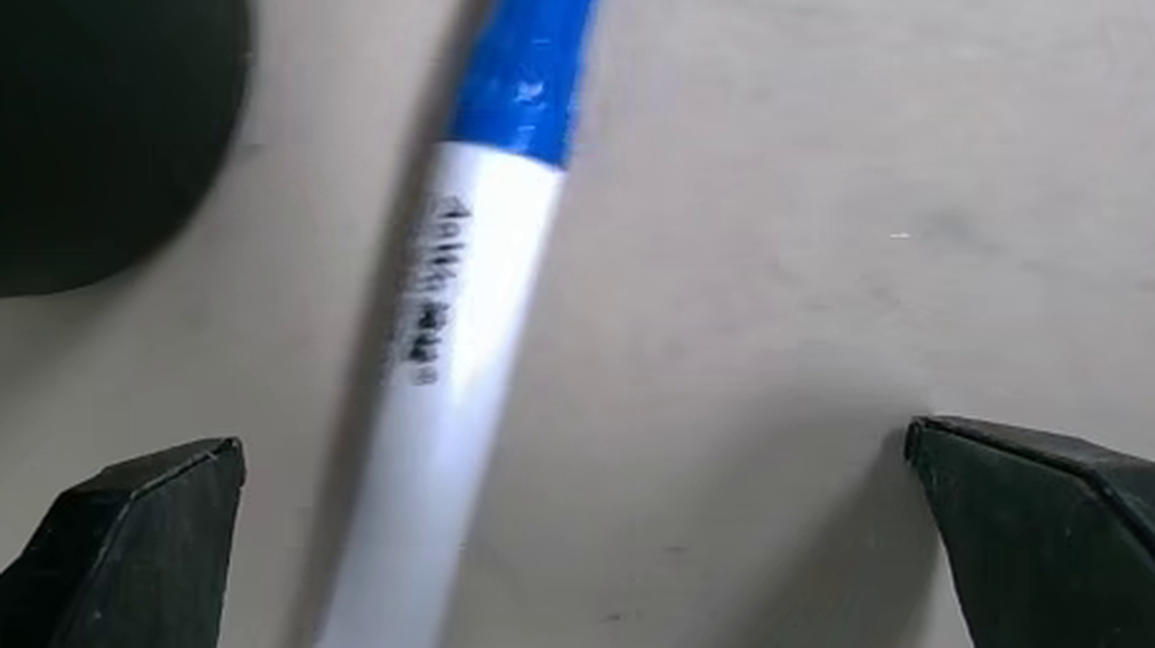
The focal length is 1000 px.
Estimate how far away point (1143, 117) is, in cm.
10.1
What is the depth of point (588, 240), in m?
0.110
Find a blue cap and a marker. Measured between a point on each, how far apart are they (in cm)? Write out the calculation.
Blue cap: pixel (515, 99), depth ≈ 10.3 cm
Marker: pixel (500, 170), depth ≈ 10.3 cm
Offset across the image ≈ 0.7 cm
Depth offset = 10.3 - 10.3 = 0.0 cm
Total distance = √(offset across the image² + depth offset²) = √(0.7² + 0.0²) = 0.7 cm
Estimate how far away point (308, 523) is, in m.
0.117
